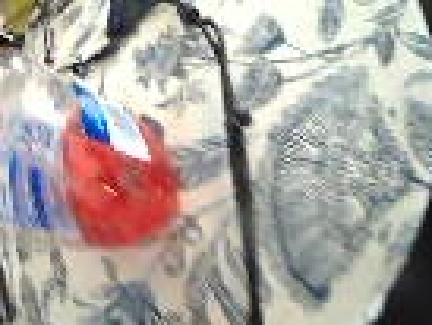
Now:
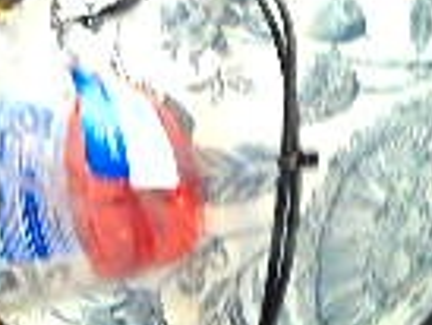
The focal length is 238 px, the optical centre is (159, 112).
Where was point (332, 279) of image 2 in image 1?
[293, 230]
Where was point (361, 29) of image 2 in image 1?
[280, 39]
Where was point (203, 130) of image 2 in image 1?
[172, 135]
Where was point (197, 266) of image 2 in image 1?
[177, 247]
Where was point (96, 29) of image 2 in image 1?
[84, 75]
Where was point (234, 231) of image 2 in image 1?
[203, 208]
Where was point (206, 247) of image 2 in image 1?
[182, 227]
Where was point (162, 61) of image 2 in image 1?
[137, 91]
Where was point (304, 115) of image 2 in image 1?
[243, 107]
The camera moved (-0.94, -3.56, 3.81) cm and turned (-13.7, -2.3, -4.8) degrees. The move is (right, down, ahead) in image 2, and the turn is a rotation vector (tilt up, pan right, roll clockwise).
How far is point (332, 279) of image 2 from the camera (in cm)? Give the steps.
In image 1: (293, 230)
Lens distortion: too large to triangulate
Estimated depth ≈ 8.0 cm
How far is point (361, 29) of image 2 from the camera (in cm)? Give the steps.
In image 1: (280, 39)
Lens distortion: too large to triangulate
Estimated depth ≈ 9.8 cm
